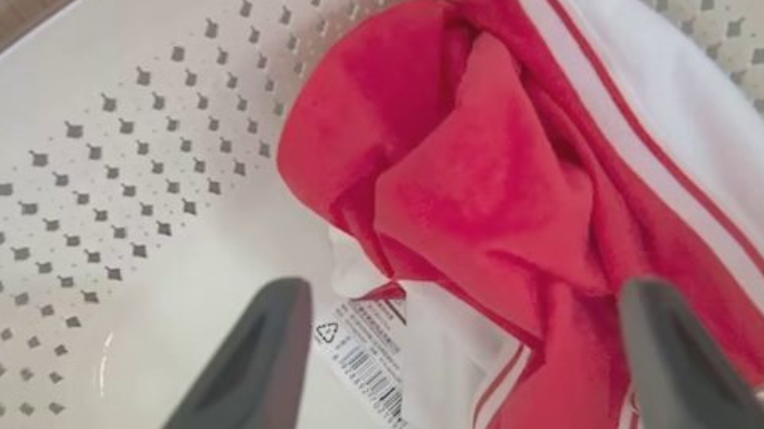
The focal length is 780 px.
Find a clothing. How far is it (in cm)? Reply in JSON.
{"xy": [530, 154], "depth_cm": 22.9}
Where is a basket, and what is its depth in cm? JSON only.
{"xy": [18, 231], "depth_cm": 22.2}
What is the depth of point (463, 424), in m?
0.29
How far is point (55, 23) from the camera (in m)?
0.18
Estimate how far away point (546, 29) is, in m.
0.26
